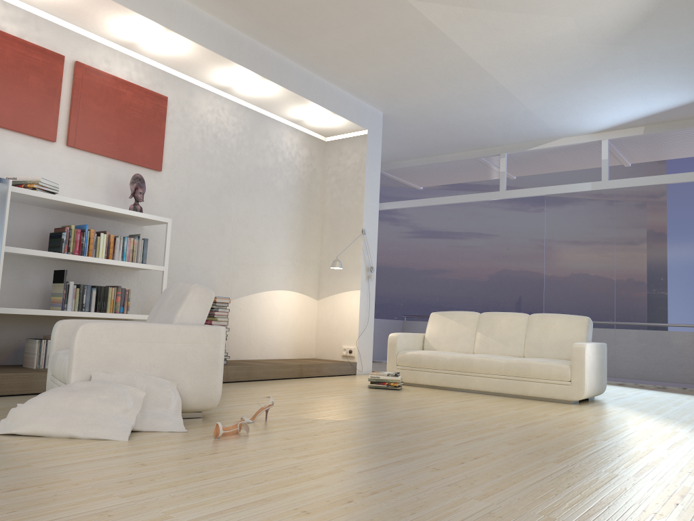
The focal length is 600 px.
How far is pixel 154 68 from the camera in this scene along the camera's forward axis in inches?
244

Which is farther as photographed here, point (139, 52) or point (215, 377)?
point (139, 52)

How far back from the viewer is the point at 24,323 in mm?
5094

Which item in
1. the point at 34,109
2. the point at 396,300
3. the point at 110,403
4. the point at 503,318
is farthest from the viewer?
the point at 396,300

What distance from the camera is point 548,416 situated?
182 inches

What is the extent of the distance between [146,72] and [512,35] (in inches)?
146

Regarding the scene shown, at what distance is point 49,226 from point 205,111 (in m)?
2.23

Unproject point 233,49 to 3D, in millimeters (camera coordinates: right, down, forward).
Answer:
(-1158, -2154, 6132)

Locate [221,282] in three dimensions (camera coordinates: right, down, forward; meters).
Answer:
(-1.43, 0.25, 6.86)

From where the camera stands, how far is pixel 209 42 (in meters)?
5.88

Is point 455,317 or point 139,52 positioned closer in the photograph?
point 139,52

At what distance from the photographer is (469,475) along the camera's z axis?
103 inches

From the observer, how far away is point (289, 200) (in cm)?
780

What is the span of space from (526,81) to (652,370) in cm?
418

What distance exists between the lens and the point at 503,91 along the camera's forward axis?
7429mm

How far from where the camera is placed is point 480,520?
6.53 feet

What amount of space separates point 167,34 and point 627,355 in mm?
6982

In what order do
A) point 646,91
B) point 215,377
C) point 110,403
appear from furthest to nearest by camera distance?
1. point 646,91
2. point 215,377
3. point 110,403

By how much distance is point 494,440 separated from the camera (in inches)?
137

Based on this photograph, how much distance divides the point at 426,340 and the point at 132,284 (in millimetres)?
3367

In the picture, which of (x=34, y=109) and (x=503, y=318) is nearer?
(x=34, y=109)

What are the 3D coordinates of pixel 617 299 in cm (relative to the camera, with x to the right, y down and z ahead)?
(376, 54, 837)

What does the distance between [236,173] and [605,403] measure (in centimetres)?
466
